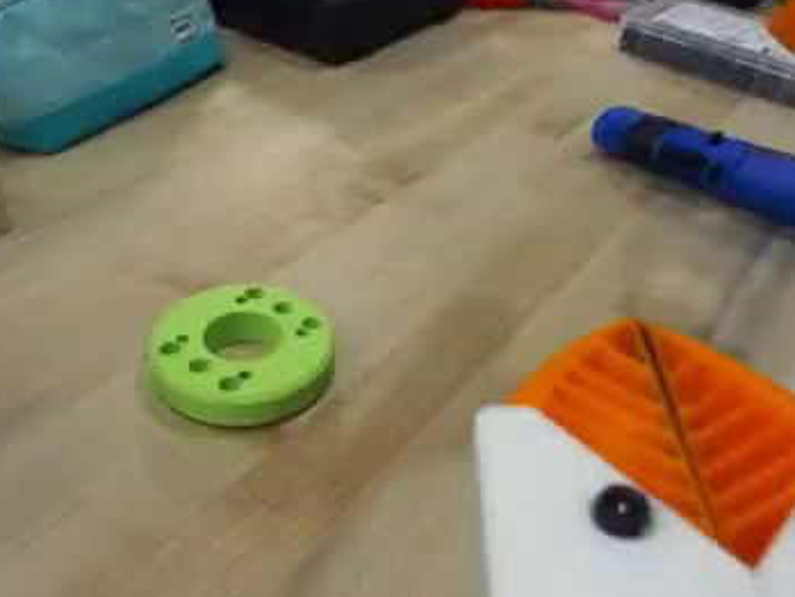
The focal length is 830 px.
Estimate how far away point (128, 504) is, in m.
0.346
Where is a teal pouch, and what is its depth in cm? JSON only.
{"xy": [92, 37], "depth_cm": 57.8}
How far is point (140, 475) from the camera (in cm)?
35.8
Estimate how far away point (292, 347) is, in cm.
40.3
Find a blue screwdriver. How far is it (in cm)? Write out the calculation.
Location: (791, 190)
Endpoints: (738, 205), (758, 147)
Size in the image = √((758 - 738)² + (205 - 147)²) = 61 px
Real size ≈ 4.3 cm
Depth = focal length × real size / size in the image = 830 × 4.3 / 61 = 58.5 cm
